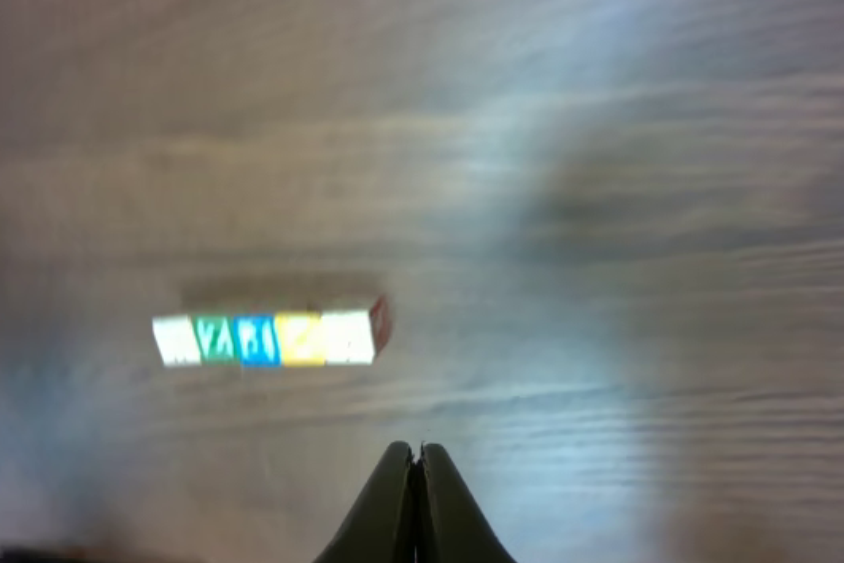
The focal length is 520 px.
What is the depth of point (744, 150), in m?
0.246
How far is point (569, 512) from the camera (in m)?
0.332
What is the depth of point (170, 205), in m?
0.343
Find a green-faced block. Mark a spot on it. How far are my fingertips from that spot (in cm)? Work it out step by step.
Where the fingertips would meet: pixel (412, 472), depth ~ 9.5 cm
Green-faced block: pixel (215, 337), depth ~ 32.8 cm
Ahead = object depth - fingertip depth = 32.8 - 9.5 = 23.3 cm
Right of the fingertips ~ -12.6 cm
Down from the fingertips ~ 0.0 cm
Total distance = sqrt(ahead**2 + right**2 + down**2) = sqrt(23.3**2 + (-12.6)**2 + 0.0**2) = 26.5 cm
